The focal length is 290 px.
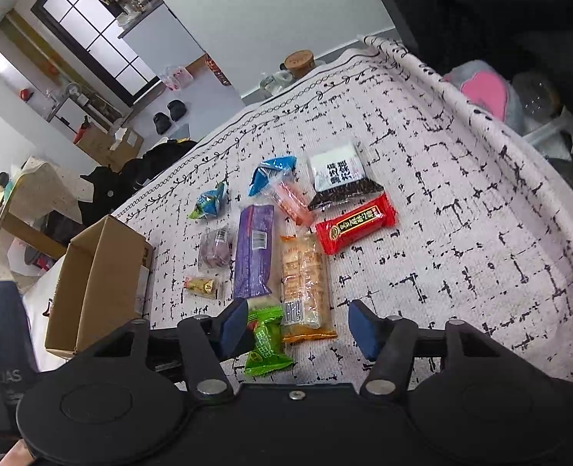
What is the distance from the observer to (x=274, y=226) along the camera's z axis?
299mm

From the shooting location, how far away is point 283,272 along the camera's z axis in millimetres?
273

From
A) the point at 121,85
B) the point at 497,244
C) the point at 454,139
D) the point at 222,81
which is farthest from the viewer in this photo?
the point at 121,85

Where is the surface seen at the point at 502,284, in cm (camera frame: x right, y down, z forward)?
(15.3, 3.7, 16.0)

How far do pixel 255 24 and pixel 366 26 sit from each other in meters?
0.533

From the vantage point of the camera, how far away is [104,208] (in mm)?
1388

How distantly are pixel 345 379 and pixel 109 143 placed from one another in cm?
228.4

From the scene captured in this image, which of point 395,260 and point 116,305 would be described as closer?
point 395,260

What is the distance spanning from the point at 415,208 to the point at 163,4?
2.549 metres

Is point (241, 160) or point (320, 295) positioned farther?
point (241, 160)

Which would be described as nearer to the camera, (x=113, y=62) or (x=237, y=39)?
(x=237, y=39)

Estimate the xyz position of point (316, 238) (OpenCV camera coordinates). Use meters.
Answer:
(0.028, 0.005, 0.261)

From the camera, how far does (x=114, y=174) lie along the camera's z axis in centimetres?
143.8

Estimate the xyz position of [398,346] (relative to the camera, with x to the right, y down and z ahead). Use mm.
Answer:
(32, 33, 74)

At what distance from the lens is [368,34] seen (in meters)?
1.125

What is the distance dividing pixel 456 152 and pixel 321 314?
195 mm

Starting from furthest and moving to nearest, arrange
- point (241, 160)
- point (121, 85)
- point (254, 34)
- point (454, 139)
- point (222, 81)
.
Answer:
point (121, 85) → point (222, 81) → point (254, 34) → point (241, 160) → point (454, 139)

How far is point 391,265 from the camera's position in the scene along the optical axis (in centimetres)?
22.3

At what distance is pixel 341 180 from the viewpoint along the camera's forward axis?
0.252 meters

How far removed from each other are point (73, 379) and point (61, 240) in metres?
1.837

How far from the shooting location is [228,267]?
0.321m

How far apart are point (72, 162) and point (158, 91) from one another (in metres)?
1.424

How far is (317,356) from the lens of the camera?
22.0 cm
